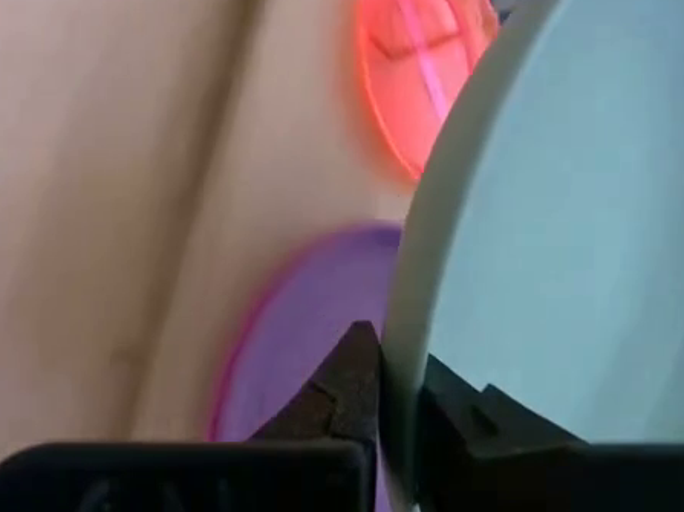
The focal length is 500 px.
Is it more than 0.038m from the camera to point (439,242)? Write 1 for yes and 0 for no. 1
What's the range from the camera to point (335,156)? Report lengths in m. A rough figure will do. 0.26m
what is distance of point (394,434) to the camera
Report lengths in m. A rough figure will do. 0.08m
Let me know the depth of point (540,223). Report lengths in m. A rough figure will do. 0.14m
